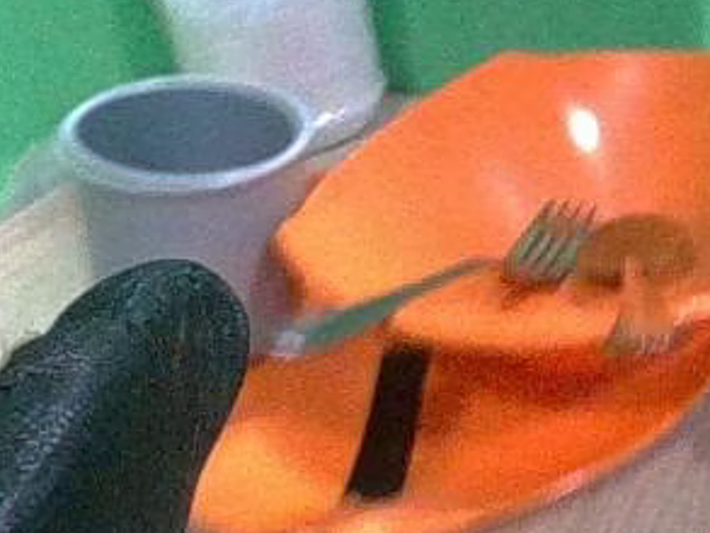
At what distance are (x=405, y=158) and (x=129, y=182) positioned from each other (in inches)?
4.22

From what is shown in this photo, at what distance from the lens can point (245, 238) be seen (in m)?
0.32

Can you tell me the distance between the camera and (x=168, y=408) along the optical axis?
0.09 m

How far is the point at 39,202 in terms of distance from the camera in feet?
1.69

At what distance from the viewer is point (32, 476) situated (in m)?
0.07

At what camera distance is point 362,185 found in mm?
355

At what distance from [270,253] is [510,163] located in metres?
0.11

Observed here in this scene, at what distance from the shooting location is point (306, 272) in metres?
0.31

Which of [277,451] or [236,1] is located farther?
[236,1]

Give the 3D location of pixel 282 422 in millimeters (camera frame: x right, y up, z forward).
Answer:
(-22, -50, 318)

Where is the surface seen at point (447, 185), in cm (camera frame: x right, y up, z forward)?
(3.5, 3.1, 37.0)

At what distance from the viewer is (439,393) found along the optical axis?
1.056 feet

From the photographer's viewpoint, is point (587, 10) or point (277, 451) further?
point (587, 10)

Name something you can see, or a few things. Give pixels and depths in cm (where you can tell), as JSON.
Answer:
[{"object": "grey cylindrical cup", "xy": [170, 178]}, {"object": "orange plate", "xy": [485, 459], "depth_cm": 29.0}]

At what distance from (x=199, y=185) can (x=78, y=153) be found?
5.1cm

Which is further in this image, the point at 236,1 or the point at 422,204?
the point at 236,1

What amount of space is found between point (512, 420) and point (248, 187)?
4.32 inches

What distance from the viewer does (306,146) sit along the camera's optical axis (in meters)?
0.33
